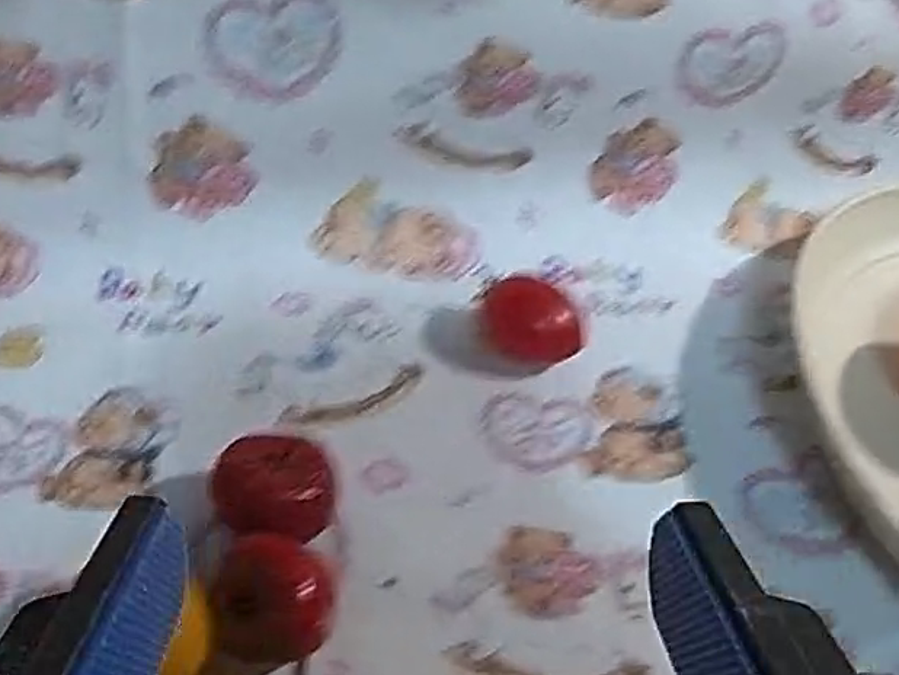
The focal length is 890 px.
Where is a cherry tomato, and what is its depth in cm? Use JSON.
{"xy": [531, 325], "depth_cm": 22.8}
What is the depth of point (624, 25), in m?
0.23
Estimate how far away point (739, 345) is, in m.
0.25
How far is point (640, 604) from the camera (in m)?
0.18
